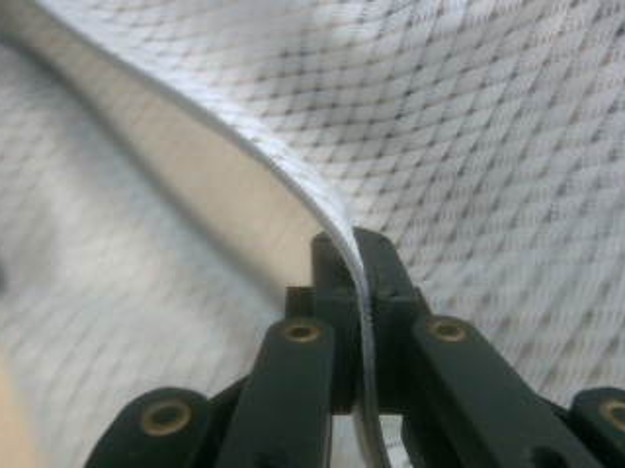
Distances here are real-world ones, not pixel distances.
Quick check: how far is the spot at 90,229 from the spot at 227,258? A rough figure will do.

0.05 metres

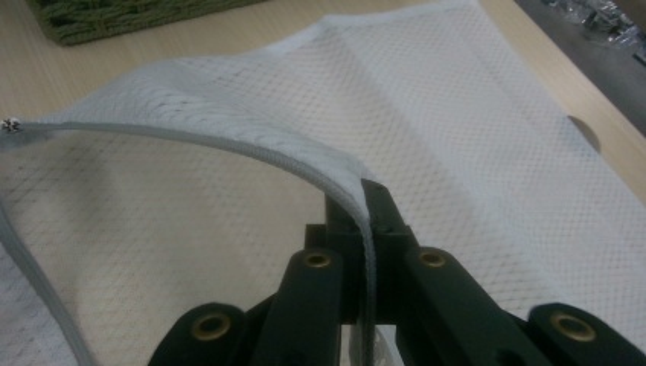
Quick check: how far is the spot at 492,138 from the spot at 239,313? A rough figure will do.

0.28 metres

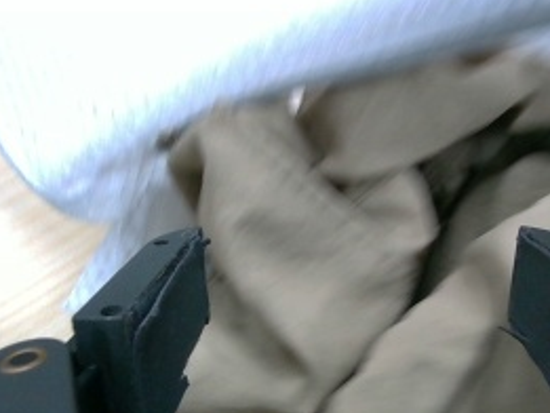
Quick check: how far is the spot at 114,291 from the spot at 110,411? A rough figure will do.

0.02 metres

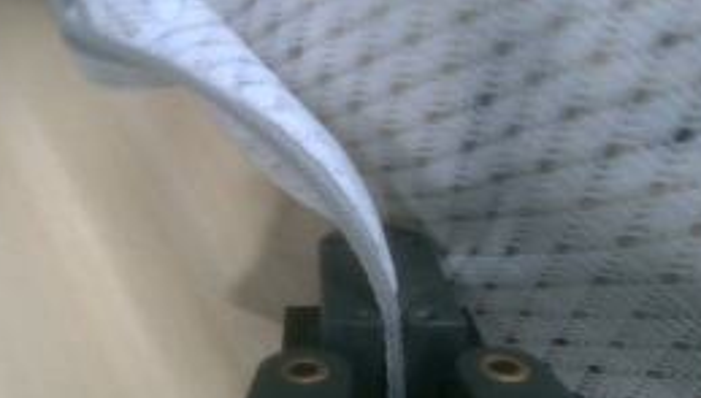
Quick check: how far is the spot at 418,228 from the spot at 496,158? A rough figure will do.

0.02 metres

